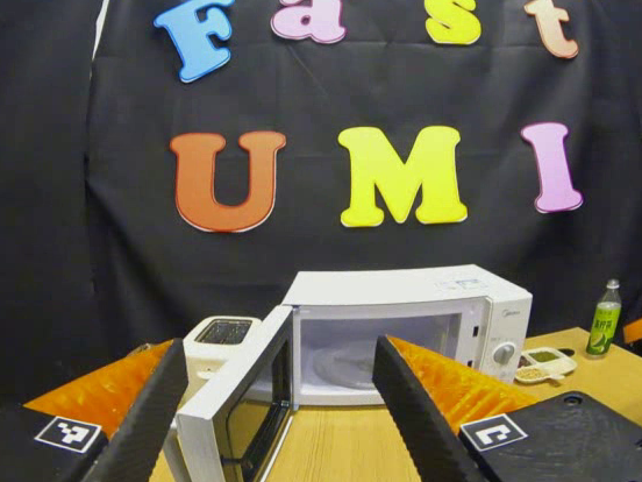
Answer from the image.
The spot at pixel x=490, y=268 is at a depth of 0.932 m.
The camera sees the white toaster located at x=219, y=338 at a depth of 0.595 m.
Depth comparison of the spot at pixel x=597, y=236 and the spot at pixel x=422, y=321: the farther is the spot at pixel x=597, y=236.
The camera sees the spot at pixel x=277, y=73 at a depth of 0.926 m.
Measured from the camera, the spot at pixel x=290, y=441 is 0.502 m away.
